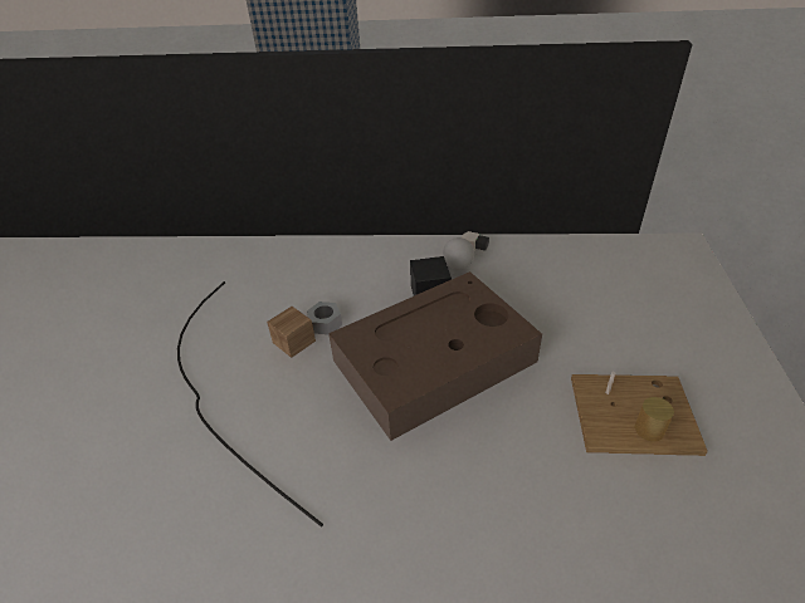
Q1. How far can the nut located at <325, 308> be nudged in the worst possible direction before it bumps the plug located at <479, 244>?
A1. 22.0 cm

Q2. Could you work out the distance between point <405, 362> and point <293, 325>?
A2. 15.2 cm

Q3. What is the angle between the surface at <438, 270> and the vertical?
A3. 90 deg

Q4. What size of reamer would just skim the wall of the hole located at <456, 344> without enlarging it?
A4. 1.7 cm

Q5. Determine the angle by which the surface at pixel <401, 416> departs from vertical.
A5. 0 deg

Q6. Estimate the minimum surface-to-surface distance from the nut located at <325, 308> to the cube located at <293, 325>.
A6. 0.7 cm

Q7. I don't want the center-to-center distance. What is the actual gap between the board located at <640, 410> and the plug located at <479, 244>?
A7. 25.4 cm

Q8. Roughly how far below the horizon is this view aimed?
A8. 42 deg

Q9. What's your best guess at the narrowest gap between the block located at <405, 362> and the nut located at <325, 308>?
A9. 4.2 cm

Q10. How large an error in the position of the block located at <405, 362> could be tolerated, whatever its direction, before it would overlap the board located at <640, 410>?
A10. 4.2 cm

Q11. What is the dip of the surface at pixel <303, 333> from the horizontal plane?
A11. 89 deg

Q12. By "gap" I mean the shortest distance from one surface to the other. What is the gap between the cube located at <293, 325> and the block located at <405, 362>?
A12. 4.1 cm

